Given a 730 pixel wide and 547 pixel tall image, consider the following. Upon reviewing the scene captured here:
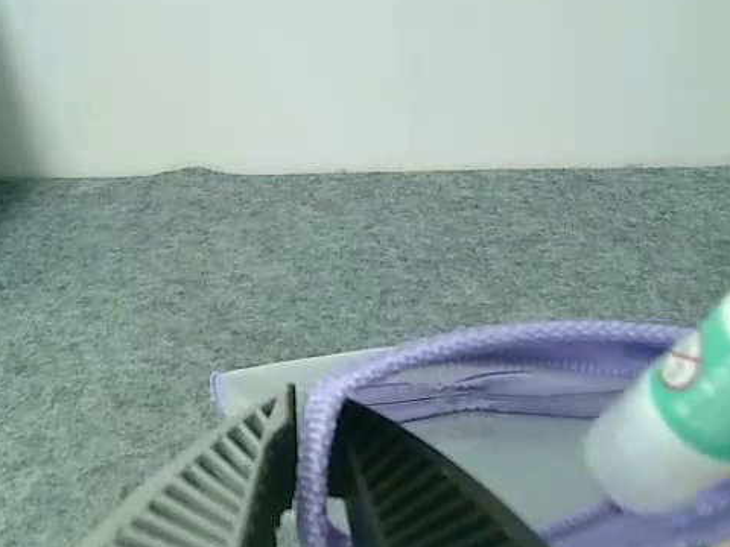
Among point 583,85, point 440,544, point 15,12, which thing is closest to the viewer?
point 440,544

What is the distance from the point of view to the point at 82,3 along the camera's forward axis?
43.4 cm

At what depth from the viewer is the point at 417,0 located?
0.442 m

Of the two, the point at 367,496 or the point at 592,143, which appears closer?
the point at 367,496

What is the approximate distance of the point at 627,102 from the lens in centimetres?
48.9

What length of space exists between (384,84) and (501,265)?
0.152 metres

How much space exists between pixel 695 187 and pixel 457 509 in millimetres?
464

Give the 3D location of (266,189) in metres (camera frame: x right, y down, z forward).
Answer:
(-0.070, -0.060, 0.490)

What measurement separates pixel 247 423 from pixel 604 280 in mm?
332

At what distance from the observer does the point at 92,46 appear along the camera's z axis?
45.0 centimetres

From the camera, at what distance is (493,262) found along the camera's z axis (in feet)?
1.388

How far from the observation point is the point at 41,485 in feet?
0.962

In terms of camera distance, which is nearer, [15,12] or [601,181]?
[15,12]

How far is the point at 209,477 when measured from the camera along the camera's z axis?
103 mm

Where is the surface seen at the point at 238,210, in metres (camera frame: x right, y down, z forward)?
(-0.087, -0.043, 0.468)

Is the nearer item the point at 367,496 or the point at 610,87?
the point at 367,496

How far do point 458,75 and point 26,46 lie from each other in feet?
0.930

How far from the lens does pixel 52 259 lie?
423 millimetres

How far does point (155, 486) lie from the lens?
10.1 cm

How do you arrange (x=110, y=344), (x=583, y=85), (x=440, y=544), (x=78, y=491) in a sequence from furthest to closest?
(x=583, y=85)
(x=110, y=344)
(x=78, y=491)
(x=440, y=544)

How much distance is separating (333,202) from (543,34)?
0.577ft

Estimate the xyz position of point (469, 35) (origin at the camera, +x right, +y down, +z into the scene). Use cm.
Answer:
(6.8, -15.5, 45.6)

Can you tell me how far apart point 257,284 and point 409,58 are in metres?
0.186
